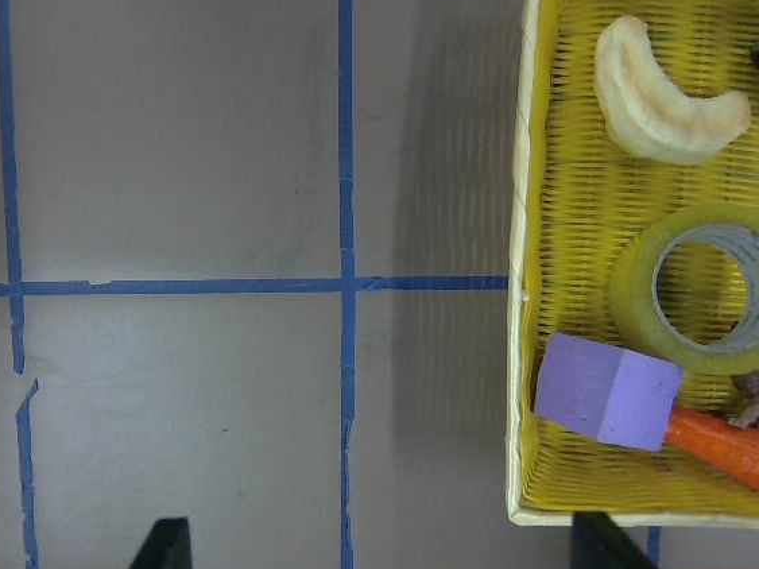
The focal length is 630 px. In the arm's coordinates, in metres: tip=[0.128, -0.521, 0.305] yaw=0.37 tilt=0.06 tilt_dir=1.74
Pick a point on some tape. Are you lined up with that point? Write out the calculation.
Tape: pixel (727, 227)
Spot straight below the gripper: (345, 364)
Gap right in the picture ≈ 0.245 m
Gap up in the picture ≈ 0.092 m
Picture right, in the arm's axes = (cos(yaw), sin(yaw)) = (cos(0.37), sin(0.37)) = (0.932, 0.362)
Picture up, in the arm's axes = (-sin(yaw), cos(yaw)) = (-0.362, 0.932)
Move = gap right × picture right + gap up × picture up = 0.245 × (0.932, 0.362) + 0.092 × (-0.362, 0.932) = (0.195, 0.174) m
New position = tip + move = (0.128, -0.521) + (0.195, 0.174) = (0.323, -0.347) m
Distance to move = √(0.195² + 0.174²) = 0.261 m
Lined up (within 0.02 m)? 0.261 ≥ 0.02, so no
